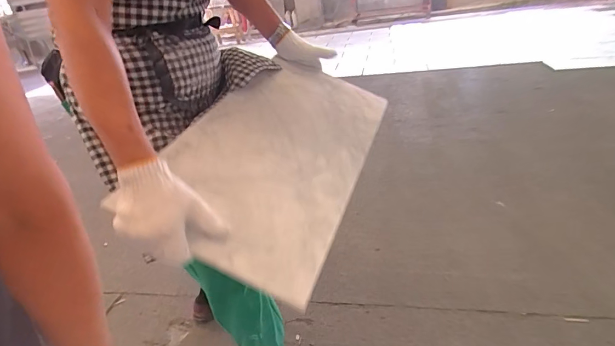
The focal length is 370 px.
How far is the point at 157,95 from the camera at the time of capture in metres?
0.682

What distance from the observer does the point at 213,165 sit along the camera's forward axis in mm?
608

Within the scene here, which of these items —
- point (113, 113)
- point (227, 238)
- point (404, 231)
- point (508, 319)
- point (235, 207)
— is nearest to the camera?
point (113, 113)

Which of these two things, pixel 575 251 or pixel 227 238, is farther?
pixel 575 251

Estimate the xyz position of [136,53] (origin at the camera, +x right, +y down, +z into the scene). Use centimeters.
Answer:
(-29.9, -20.9, 65.7)

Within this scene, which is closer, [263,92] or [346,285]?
[263,92]

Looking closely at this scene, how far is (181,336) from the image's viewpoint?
1.173 m

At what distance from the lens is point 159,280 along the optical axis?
4.547 feet

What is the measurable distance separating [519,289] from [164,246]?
44.56 inches

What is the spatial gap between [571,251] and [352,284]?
781mm

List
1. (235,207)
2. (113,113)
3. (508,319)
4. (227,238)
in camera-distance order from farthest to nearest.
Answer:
1. (508,319)
2. (235,207)
3. (227,238)
4. (113,113)

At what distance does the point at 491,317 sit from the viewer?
1105mm

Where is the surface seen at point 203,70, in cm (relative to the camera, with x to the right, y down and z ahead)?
(-20.7, -20.5, 74.7)

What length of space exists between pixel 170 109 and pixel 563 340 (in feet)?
3.823

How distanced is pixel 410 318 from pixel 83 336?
98.6 centimetres

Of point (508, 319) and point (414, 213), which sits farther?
point (414, 213)

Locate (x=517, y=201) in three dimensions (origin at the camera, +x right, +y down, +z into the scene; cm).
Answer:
(90.1, 12.1, 160.6)

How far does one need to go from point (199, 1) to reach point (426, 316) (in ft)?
3.394

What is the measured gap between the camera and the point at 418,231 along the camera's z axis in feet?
4.931

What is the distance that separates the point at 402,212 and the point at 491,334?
0.648 meters

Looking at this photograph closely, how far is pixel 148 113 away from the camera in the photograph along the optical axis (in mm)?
691

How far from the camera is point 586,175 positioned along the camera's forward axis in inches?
71.21

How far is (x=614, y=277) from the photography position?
1.183 metres
